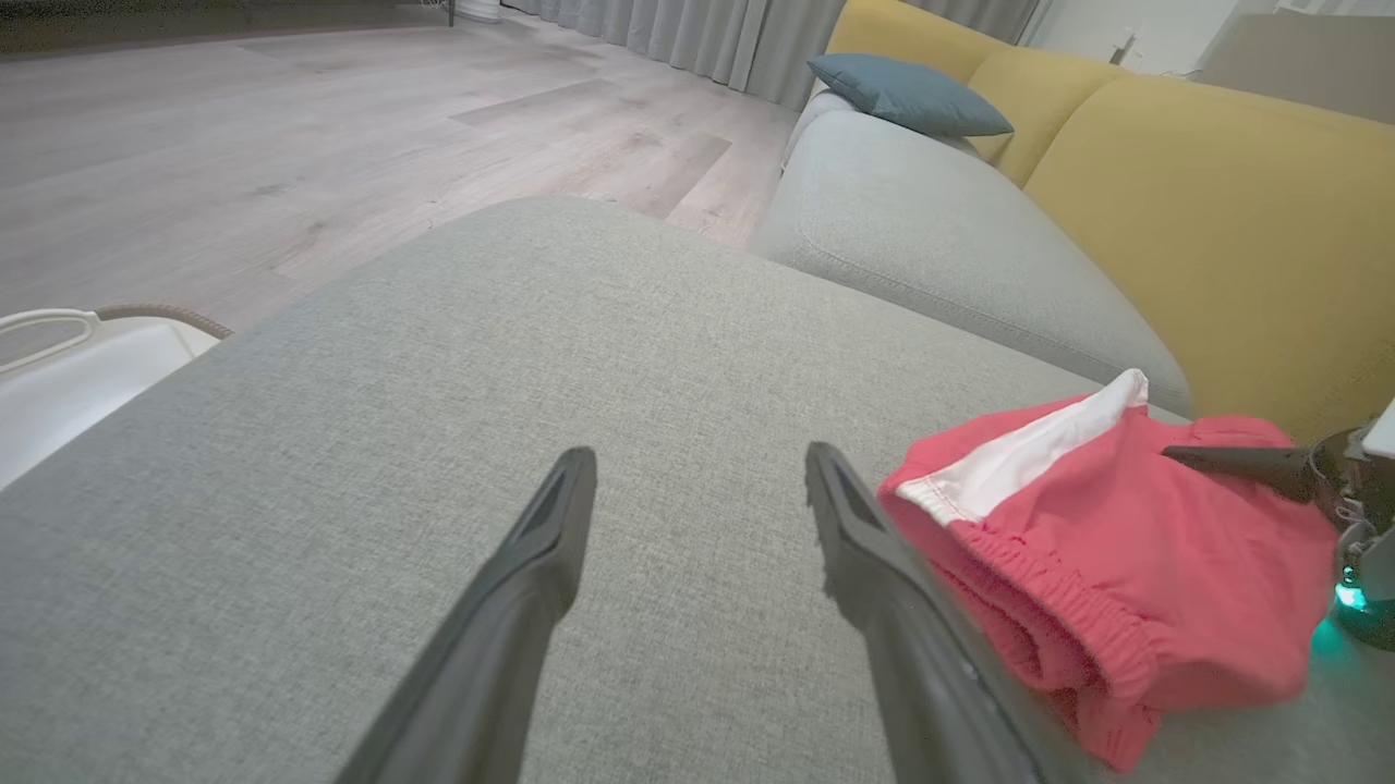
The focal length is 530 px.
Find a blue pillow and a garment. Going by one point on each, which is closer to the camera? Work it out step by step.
Blue pillow: at (905, 92), depth ~ 146.4 cm
Garment: at (1100, 566), depth ~ 16.7 cm
Compare the depths: 16.7 < 146.4
Closer to the camera: garment
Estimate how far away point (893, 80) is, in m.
1.509
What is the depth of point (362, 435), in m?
0.207
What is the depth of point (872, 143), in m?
1.040
